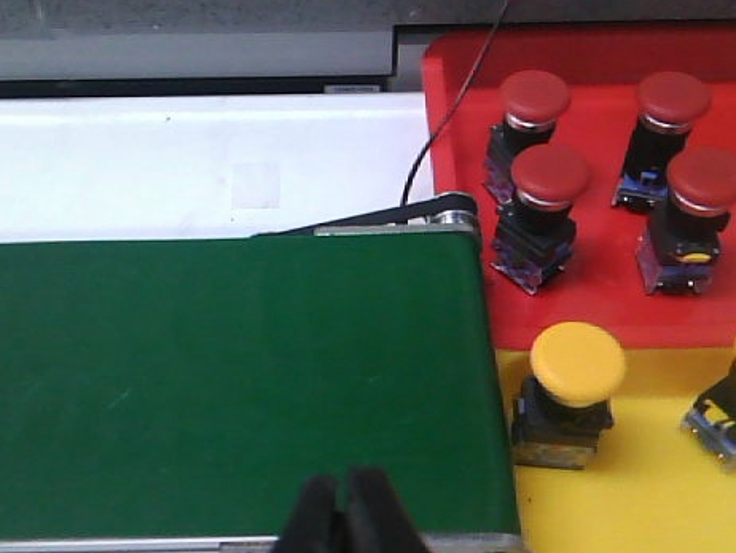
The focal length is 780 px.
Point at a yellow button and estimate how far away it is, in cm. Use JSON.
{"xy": [579, 365], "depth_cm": 31.3}
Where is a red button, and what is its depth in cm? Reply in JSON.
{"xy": [671, 98], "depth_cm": 40.6}
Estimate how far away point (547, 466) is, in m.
0.37
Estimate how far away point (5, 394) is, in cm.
32.4
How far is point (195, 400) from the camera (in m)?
0.32
